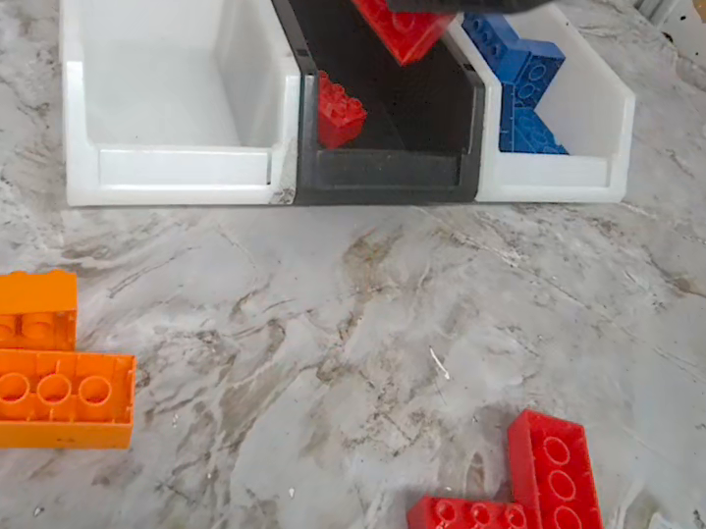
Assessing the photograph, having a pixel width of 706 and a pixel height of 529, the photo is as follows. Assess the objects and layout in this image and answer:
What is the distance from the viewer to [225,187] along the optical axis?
1.134ft

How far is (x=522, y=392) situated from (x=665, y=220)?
0.756 feet

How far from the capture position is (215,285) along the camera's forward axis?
1.134 ft

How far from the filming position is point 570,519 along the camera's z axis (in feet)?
1.022

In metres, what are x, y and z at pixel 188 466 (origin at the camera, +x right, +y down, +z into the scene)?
(-0.072, 0.081, 0.284)

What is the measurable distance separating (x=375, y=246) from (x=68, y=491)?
0.213 meters

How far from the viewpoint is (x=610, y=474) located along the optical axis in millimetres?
359

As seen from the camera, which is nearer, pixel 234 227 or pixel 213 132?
pixel 234 227

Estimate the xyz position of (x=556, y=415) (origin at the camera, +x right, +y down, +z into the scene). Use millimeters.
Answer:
(106, 74, 371)

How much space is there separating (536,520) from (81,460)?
0.196m

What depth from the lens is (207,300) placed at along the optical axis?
0.339 m

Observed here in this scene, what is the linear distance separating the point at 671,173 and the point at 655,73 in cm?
17.1

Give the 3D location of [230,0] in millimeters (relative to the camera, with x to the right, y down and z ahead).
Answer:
(-86, -169, 436)

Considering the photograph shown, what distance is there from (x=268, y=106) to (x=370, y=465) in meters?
0.188

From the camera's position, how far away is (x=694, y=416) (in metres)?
0.404

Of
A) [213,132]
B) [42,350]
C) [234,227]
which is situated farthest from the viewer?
[213,132]

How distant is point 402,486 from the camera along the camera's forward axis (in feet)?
1.032

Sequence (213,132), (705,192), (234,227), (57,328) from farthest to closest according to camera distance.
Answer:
(705,192) > (213,132) > (234,227) > (57,328)

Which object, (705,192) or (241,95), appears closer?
(241,95)

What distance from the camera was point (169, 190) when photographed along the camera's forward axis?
0.333 meters

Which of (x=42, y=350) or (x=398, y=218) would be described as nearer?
(x=42, y=350)

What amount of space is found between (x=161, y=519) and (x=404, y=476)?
0.370 feet

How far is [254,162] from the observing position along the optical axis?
13.87 inches
